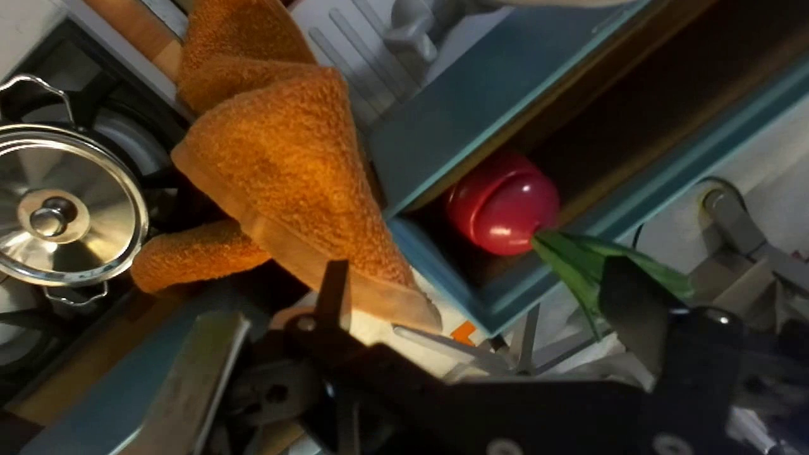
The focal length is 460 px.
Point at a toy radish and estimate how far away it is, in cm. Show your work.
Location: (506, 206)
Edge pixels: (469, 240), (539, 170)
Apparent span = sqrt((539 - 469)**2 + (240 - 170)**2) = 99 px
Actual span ~ 4.7 cm
Distance from the camera = focal length * actual span / apparent span = 460 * 4.7 / 99 = 21.8 cm
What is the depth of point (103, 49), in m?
0.275
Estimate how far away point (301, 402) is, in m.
0.103
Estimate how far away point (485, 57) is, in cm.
24.7
